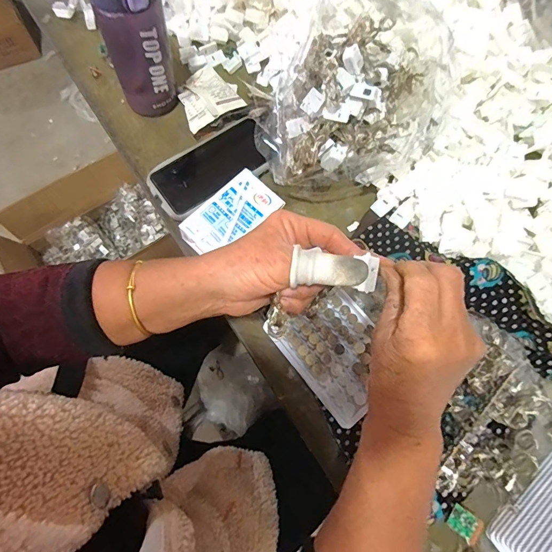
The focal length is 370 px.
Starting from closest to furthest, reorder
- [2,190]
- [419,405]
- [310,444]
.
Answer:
[419,405] → [310,444] → [2,190]

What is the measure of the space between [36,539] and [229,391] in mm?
741

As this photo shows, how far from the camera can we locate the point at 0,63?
1219mm

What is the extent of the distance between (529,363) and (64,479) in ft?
1.485

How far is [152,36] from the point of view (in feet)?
1.190

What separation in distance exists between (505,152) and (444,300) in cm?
33.3

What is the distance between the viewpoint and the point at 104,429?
0.893ft

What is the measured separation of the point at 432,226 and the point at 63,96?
1359mm

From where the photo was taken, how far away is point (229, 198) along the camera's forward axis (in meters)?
0.411

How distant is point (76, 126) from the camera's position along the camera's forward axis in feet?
4.043

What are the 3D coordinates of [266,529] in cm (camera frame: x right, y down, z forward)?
(-1.5, 31.9, 49.7)

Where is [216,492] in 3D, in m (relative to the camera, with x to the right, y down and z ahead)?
(-0.075, 0.265, 0.475)

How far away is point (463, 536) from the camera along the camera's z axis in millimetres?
373

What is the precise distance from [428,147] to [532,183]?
0.132 metres

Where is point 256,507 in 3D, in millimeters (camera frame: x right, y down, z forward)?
(-28, 295, 500)

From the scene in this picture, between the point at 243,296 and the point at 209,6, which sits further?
the point at 209,6

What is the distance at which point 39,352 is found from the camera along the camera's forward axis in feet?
0.984

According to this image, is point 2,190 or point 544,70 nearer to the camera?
point 544,70

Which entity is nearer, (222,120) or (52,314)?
(52,314)

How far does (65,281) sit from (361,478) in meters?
0.273

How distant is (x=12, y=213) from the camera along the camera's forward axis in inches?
33.26

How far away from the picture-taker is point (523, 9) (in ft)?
1.505

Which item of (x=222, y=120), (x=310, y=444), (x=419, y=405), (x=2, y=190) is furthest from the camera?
(x=2, y=190)
